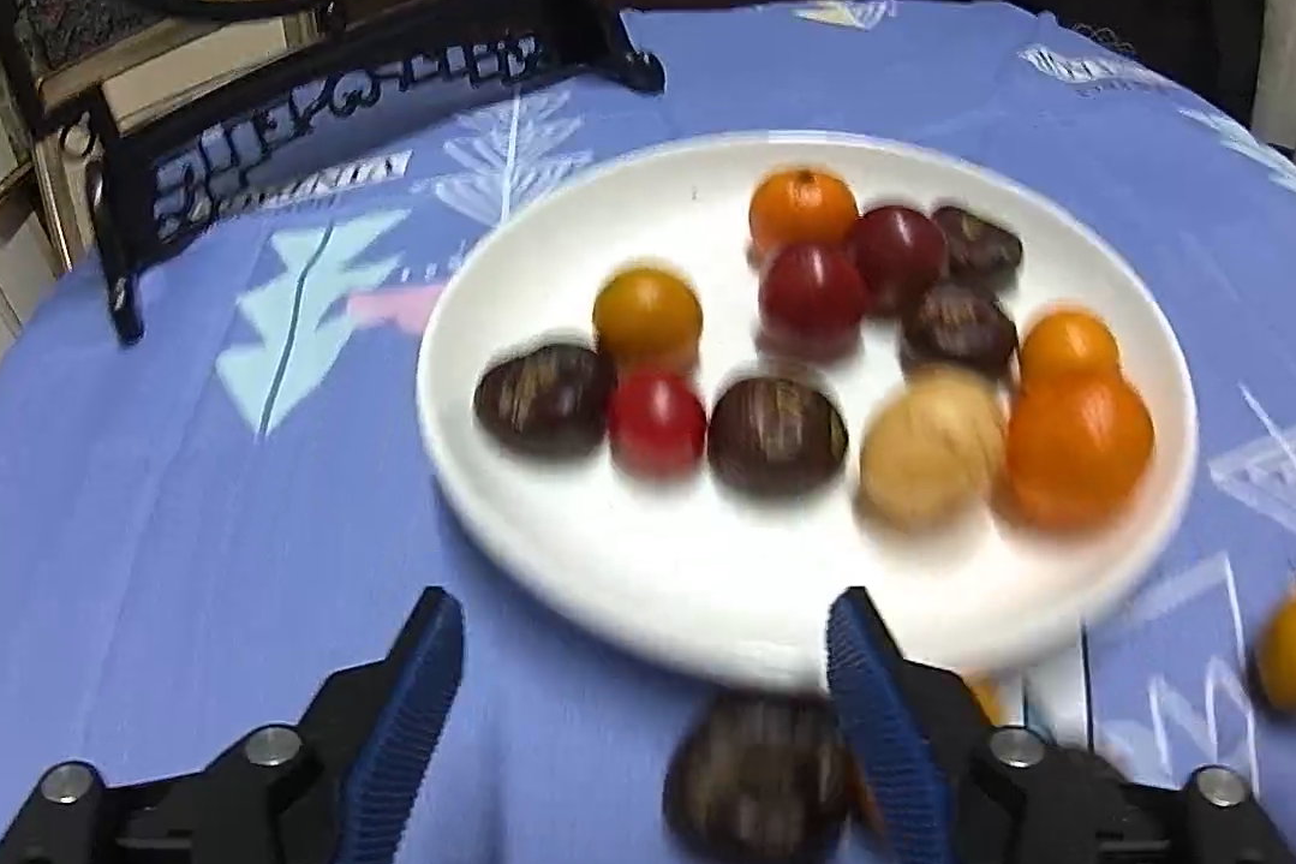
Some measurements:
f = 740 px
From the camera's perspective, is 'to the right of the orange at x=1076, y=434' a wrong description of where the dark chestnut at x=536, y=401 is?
yes

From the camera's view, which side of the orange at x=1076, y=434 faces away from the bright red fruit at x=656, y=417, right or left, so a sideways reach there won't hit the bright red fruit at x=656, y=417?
right

